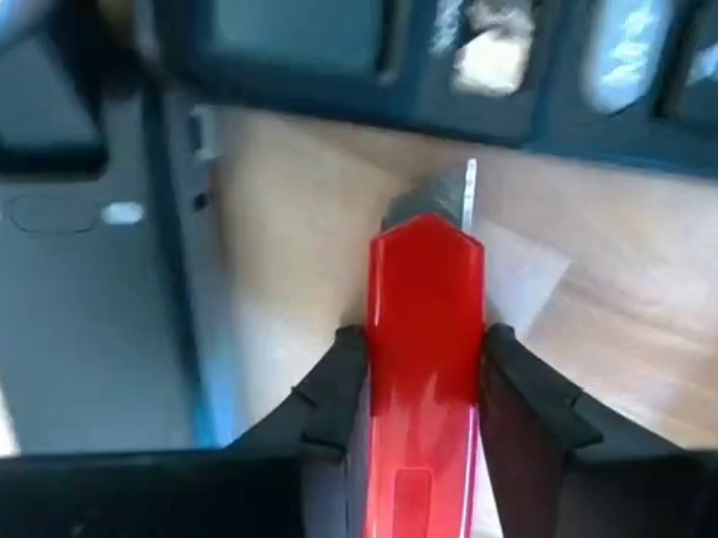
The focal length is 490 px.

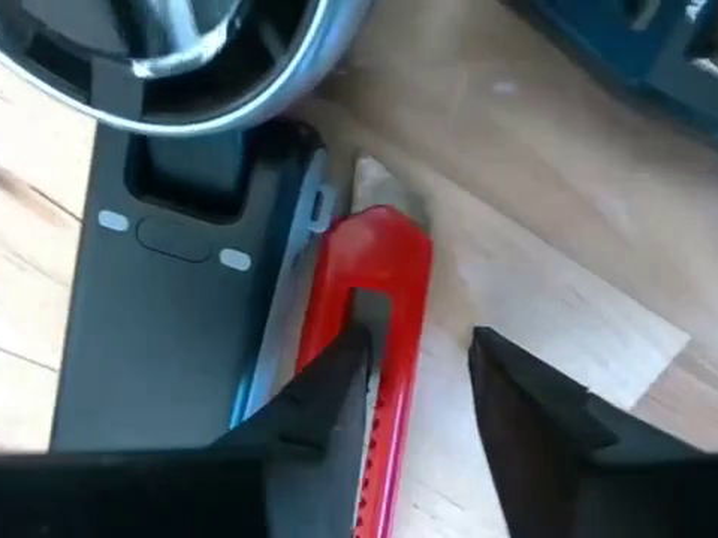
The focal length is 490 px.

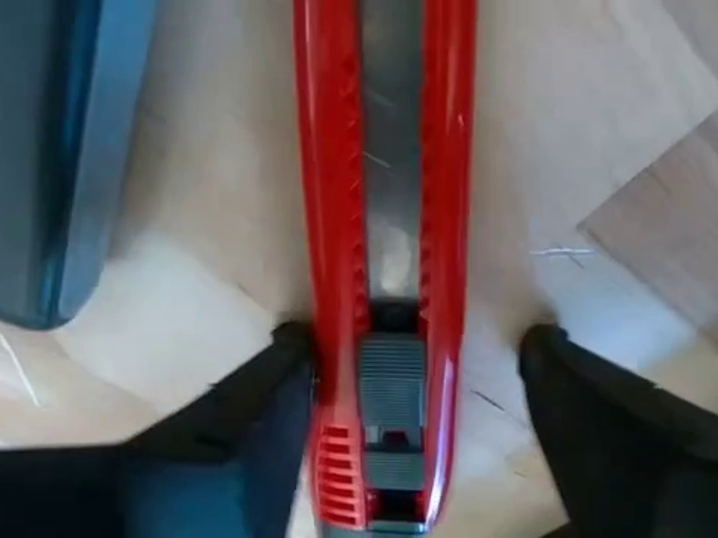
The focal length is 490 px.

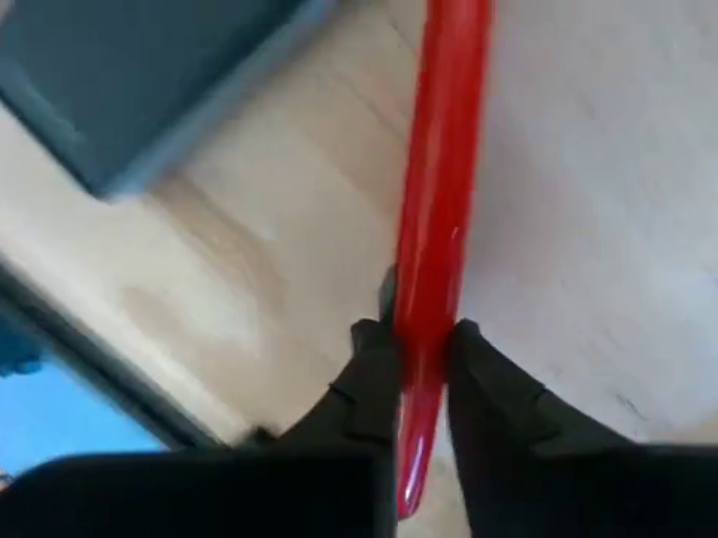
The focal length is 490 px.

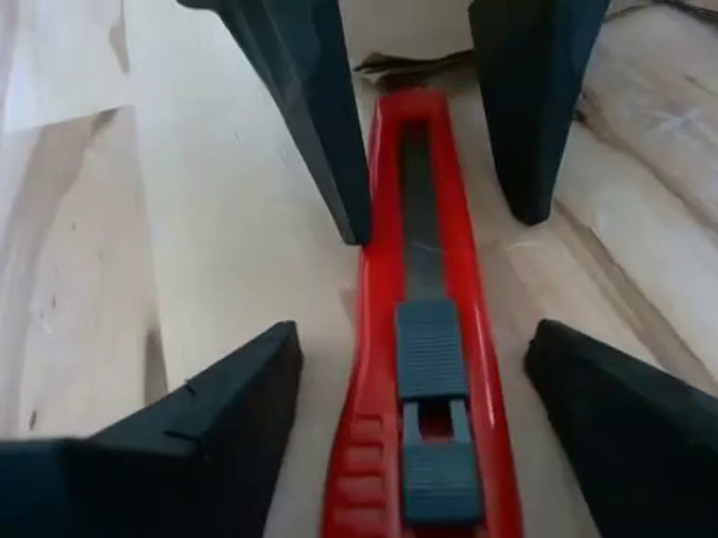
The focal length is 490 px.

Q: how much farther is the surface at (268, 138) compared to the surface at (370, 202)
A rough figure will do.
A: 4 centimetres.
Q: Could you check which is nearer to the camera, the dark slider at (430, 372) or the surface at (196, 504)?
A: The surface at (196, 504).
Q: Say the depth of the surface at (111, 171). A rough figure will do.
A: 15 centimetres.
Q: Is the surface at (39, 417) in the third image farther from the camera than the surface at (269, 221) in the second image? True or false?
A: True.
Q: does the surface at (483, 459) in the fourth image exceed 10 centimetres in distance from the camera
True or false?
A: False.
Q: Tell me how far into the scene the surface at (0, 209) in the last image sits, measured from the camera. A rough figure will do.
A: 15 centimetres.
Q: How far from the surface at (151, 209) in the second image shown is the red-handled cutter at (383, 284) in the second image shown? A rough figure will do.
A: 5 centimetres.
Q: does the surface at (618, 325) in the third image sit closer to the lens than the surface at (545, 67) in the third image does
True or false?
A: False.
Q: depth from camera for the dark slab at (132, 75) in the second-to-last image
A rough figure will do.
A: 11 centimetres.
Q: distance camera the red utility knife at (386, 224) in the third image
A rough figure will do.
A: 8 centimetres.
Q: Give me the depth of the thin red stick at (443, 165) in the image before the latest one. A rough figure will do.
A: 10 centimetres.
